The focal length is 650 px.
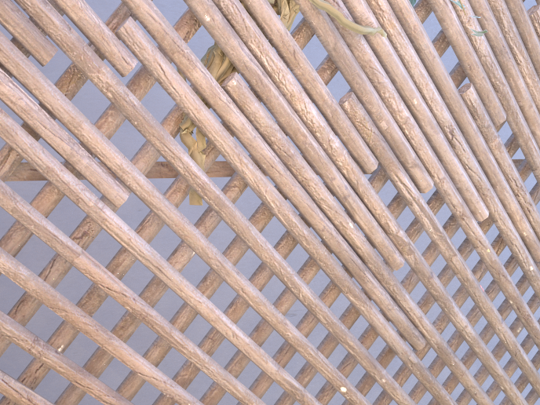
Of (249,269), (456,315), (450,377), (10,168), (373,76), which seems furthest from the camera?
(249,269)

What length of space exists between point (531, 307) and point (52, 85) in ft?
4.27

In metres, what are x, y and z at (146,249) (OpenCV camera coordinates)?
(-0.21, 0.08, 1.14)

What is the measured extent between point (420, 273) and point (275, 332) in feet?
4.85

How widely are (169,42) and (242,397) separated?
2.03 ft

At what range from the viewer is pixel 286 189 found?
1.28 m

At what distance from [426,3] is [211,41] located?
1324 mm

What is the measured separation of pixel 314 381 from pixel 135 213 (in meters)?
1.10

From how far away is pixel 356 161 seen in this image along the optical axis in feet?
4.50

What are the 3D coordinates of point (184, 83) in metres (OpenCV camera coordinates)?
(-0.14, -0.18, 1.17)

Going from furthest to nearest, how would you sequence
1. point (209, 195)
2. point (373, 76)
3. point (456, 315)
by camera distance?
point (456, 315) > point (373, 76) > point (209, 195)

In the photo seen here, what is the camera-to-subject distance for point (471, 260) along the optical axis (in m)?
3.24

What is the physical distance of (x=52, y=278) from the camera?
112cm

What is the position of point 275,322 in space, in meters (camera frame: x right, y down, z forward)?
(0.01, 0.23, 1.27)

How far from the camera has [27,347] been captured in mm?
1048

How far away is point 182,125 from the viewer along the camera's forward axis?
1.21 meters

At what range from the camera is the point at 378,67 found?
4.46ft

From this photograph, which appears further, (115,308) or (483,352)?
(115,308)

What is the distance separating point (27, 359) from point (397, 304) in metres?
1.60

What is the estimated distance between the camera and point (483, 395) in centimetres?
159

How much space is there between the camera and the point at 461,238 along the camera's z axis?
3.21m

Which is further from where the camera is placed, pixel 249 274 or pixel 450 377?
pixel 249 274
